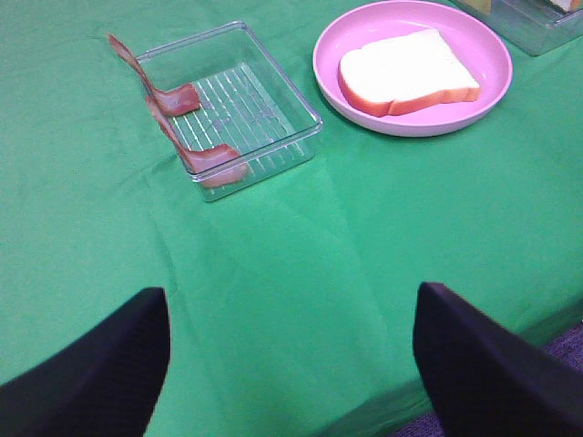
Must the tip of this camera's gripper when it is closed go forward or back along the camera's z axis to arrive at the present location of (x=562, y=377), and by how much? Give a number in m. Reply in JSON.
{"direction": "back", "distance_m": 0.046}

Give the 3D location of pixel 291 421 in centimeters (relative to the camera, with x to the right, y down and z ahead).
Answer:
(0.1, 15.6, 31.9)

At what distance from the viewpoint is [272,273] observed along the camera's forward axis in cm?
38.3

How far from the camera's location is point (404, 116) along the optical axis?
475 mm

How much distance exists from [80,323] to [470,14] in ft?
1.858

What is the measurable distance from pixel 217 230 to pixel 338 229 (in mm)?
110

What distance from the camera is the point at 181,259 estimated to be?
1.295 feet

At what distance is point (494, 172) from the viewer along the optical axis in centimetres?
43.6

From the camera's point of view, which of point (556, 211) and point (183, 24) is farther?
point (183, 24)

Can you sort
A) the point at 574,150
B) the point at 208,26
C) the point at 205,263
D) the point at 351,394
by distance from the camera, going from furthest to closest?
the point at 208,26 → the point at 574,150 → the point at 205,263 → the point at 351,394

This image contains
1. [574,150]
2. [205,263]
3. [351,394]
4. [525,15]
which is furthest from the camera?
[525,15]

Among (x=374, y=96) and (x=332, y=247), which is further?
(x=374, y=96)

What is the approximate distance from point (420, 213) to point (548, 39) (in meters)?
0.278

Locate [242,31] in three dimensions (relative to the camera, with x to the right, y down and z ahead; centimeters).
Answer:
(-5.3, -19.0, 51.1)

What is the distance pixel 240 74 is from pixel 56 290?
0.304 m

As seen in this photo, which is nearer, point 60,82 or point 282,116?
point 282,116

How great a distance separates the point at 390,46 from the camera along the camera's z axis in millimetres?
508

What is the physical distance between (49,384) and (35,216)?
1.341ft

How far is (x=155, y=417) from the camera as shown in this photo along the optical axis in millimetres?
323

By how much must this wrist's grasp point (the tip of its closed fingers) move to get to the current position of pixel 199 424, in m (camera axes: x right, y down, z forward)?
(-0.063, 0.128, 0.199)

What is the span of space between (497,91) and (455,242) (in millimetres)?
178

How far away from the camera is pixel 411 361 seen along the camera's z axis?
1.115 ft

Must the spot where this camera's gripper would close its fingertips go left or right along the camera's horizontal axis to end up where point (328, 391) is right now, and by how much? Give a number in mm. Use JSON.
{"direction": "right", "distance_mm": 28}

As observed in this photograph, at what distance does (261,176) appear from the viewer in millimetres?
436

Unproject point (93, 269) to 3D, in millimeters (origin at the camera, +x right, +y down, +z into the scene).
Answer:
(-171, 61, 394)

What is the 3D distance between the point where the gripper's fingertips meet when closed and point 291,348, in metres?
0.241

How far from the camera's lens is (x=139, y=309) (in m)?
0.101
